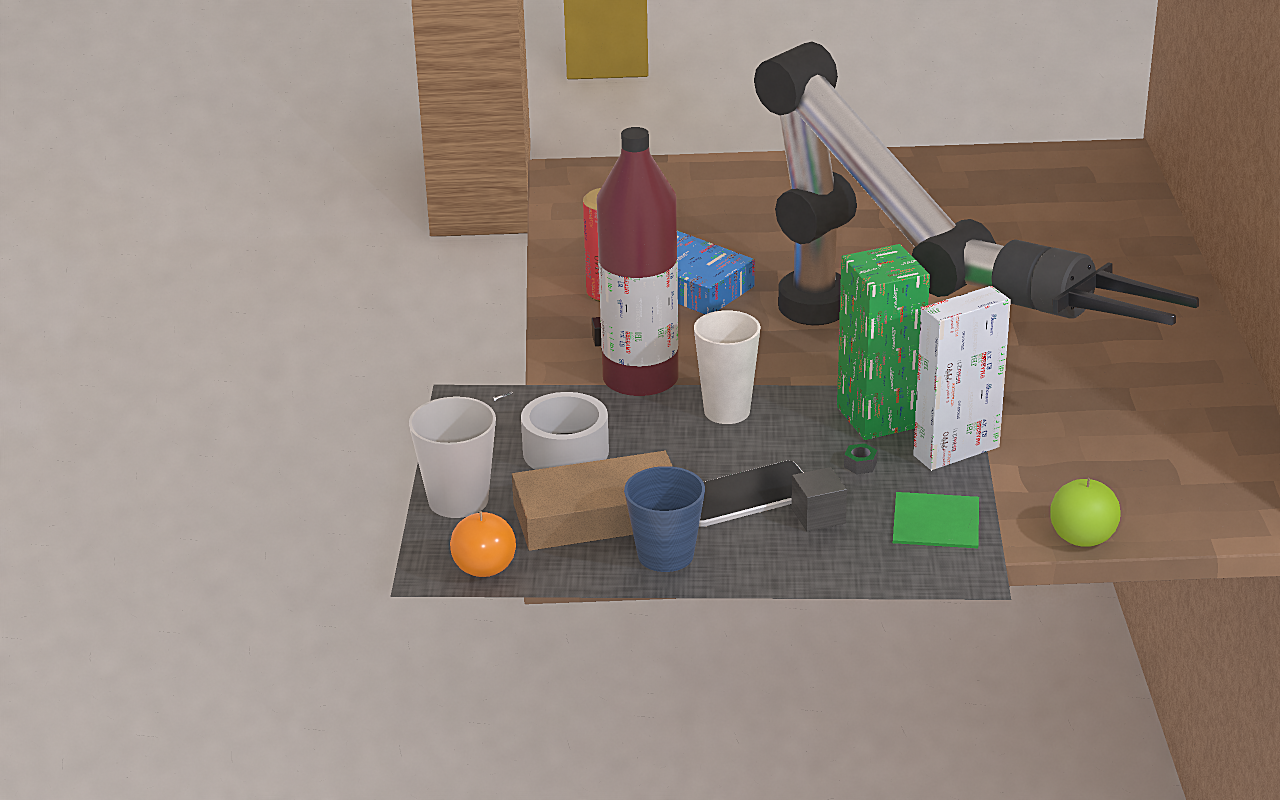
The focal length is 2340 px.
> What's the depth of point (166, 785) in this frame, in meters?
3.16 m
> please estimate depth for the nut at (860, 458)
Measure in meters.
2.52 m
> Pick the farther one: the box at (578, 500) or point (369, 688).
point (369, 688)
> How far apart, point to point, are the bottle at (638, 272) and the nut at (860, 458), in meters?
0.32 m
